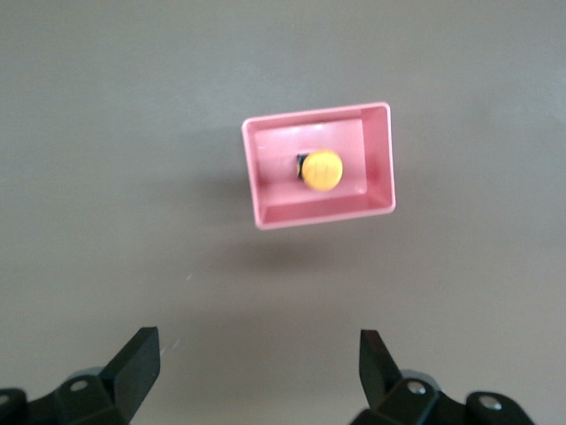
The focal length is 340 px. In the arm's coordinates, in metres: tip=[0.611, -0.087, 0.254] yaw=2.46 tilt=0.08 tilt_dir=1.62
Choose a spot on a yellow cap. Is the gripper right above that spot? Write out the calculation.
Yellow cap: at (321, 170)
Going straight down, the gripper lands at: (262, 225)
Error right in the image ≈ 0.058 m
Error up in the image ≈ 0.070 m
Image right, in the arm's axes = (cos(yaw), sin(yaw)) = (cos(2.46), sin(2.46)) = (-0.777, 0.630)
Image up, in the arm's axes = (-sin(yaw), cos(yaw)) = (-0.630, -0.777)
Move = error right × image right + error up × image up = 0.058 × (-0.777, 0.630) + 0.070 × (-0.630, -0.777) = (-0.089, -0.018) m
Target = tip + move = (0.611, -0.087) + (-0.089, -0.018) = (0.522, -0.105) m
Distance to move = √((-0.089)² + (-0.018)²) = 0.091 m
Lined up (within 0.02 m)? 0.091 ≥ 0.02, so no
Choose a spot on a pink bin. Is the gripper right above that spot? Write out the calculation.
Pink bin: at (356, 132)
Going straight down, the gripper lands at: (262, 225)
Error right in the image ≈ 0.114 m
Error up in the image ≈ 0.110 m
Image right, in the arm's axes = (cos(yaw), sin(yaw)) = (cos(2.46), sin(2.46)) = (-0.777, 0.630)
Image up, in the arm's axes = (-sin(yaw), cos(yaw)) = (-0.630, -0.777)
Move = error right × image right + error up × image up = 0.114 × (-0.777, 0.630) + 0.110 × (-0.630, -0.777) = (-0.158, -0.014) m
Target = tip + move = (0.611, -0.087) + (-0.158, -0.014) = (0.453, -0.101) m
Distance to move = √((-0.158)² + (-0.014)²) = 0.159 m
Lined up (within 0.02 m)? 0.159 ≥ 0.02, so no
